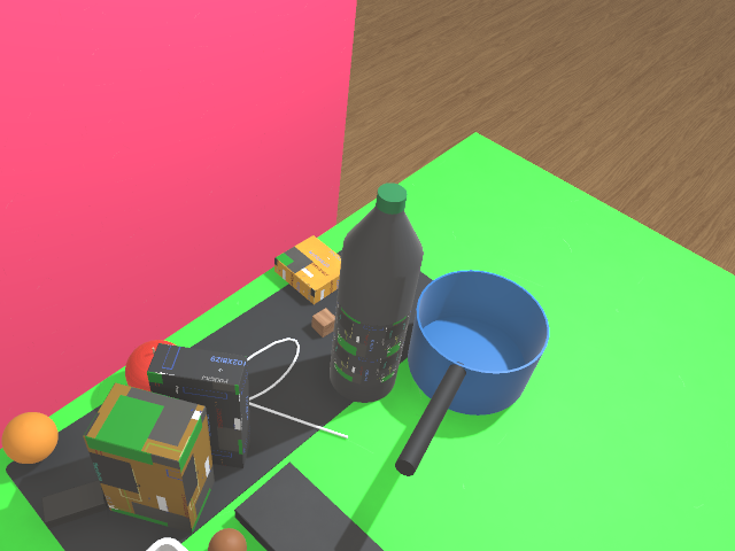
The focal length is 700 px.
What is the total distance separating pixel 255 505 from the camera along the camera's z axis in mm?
762

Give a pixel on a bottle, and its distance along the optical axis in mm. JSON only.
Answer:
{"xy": [374, 299], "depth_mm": 748}

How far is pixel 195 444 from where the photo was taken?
2.241 feet

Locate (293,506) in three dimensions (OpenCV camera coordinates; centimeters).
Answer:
(-8.1, 25.4, 76.5)

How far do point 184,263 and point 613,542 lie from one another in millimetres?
966

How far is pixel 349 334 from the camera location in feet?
2.642

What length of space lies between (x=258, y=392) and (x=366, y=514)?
0.208 metres

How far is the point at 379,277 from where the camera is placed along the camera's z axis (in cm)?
72.3

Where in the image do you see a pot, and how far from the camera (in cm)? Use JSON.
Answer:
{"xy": [474, 338], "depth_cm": 97.8}

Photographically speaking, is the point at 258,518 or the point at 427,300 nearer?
the point at 258,518

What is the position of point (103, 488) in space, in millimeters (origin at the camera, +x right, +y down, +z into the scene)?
(-273, 221, 724)

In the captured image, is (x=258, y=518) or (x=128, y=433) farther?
(x=258, y=518)

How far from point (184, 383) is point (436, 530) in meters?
0.329

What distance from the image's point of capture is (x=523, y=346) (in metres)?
0.961

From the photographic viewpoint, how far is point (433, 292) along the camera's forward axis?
3.070 feet

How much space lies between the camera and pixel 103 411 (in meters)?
0.669

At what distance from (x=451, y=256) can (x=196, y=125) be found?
516 millimetres

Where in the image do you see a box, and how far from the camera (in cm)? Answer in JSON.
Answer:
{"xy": [211, 390], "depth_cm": 70.2}

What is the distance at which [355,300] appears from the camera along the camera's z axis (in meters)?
0.761

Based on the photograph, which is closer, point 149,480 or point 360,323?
point 149,480
